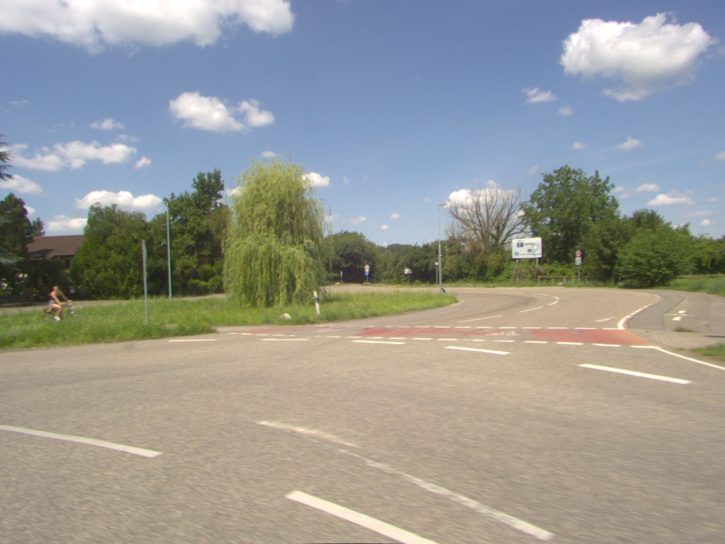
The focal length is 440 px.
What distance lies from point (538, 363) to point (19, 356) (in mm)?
11980

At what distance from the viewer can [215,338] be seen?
13623 millimetres

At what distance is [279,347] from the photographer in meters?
10.9

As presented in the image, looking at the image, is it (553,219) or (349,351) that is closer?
(349,351)

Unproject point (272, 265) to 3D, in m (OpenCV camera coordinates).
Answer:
(-5.56, -0.38, 27.21)

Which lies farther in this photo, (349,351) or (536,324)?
(536,324)

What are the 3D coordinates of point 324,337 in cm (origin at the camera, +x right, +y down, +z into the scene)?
(-114, 184, 1306)

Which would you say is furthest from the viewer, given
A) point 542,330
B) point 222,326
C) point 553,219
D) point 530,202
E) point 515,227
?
point 515,227

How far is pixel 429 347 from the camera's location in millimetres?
10085

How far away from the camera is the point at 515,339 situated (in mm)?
10821

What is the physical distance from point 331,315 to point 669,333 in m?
11.6

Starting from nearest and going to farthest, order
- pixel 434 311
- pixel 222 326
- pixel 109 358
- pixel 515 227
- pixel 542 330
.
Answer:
pixel 109 358
pixel 542 330
pixel 222 326
pixel 434 311
pixel 515 227

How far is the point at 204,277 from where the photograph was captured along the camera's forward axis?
5226 cm

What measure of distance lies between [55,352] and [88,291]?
35268mm

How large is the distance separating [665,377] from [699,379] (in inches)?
15.9

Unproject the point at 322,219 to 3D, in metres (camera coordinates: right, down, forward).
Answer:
(-2.71, -3.37, 29.63)

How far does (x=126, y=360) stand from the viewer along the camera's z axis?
31.1 ft

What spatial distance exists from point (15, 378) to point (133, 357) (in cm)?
250

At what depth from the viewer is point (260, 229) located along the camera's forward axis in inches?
1070

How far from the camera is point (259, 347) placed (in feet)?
35.9

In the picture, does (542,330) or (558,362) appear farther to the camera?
(542,330)

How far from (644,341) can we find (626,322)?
4.20 m

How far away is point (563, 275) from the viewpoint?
58619 mm
